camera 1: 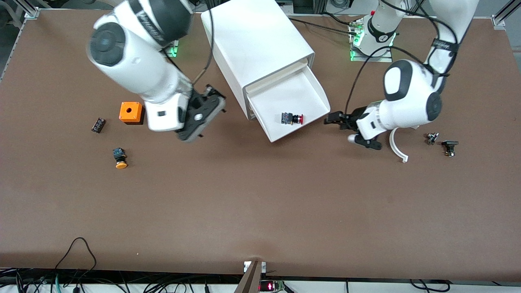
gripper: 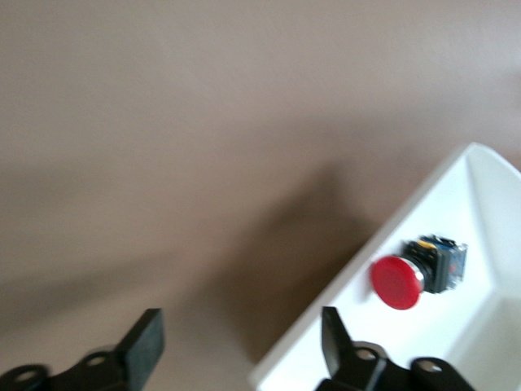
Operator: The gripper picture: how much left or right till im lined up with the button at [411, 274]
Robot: Right: 132 millimeters.
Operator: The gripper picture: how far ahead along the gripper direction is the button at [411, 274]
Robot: 93 millimeters.
